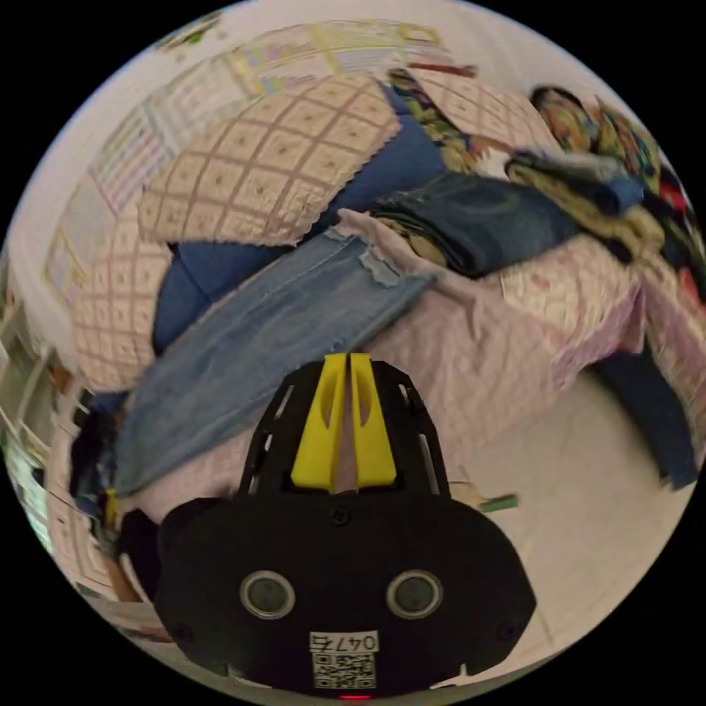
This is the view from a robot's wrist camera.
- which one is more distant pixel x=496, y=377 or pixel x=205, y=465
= pixel x=205, y=465
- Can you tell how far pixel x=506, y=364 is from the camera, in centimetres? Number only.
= 19.3
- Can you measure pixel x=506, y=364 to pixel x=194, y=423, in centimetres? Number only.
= 50.7
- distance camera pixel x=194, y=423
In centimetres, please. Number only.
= 31.9
